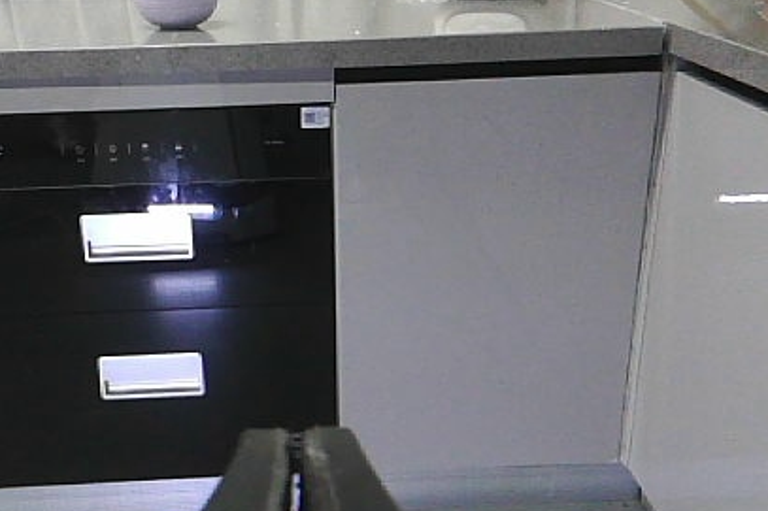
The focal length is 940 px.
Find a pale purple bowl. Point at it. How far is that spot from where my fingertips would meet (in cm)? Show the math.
Where the fingertips would meet: at (299, 502), depth: about 12.0 cm
Pale purple bowl: at (176, 6), depth: about 138.2 cm
Ahead = object depth - fingertip depth = 138.2 - 12.0 = 126.2 cm
Right of the fingertips: about -17.9 cm
Down from the fingertips: about -41.3 cm
Distance = sqrt(ahead^2 + right^2 + down^2) = sqrt(126.2^2 + (-17.9)^2 + (-41.3)^2) = 134.0 cm
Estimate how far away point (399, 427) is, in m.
1.485
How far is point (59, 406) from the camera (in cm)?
146.6
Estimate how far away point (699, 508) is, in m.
1.261
